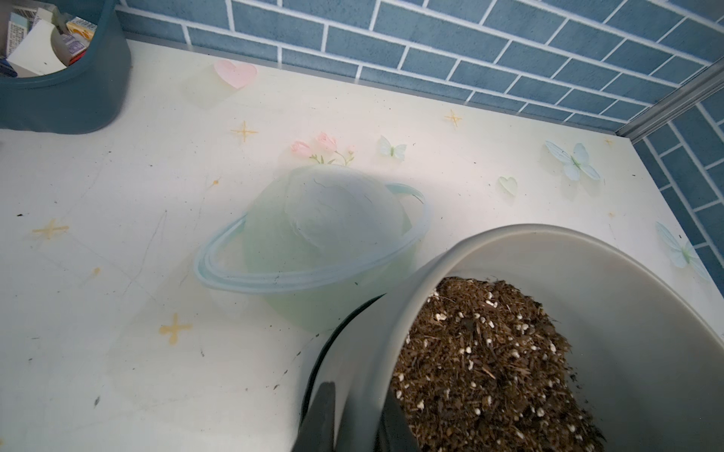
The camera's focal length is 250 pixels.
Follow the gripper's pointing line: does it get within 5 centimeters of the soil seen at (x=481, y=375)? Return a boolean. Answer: false
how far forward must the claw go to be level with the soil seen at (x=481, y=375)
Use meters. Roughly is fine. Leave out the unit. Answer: 0.05
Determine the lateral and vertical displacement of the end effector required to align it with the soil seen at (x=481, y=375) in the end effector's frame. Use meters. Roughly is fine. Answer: 0.08 to the right, then 0.06 down
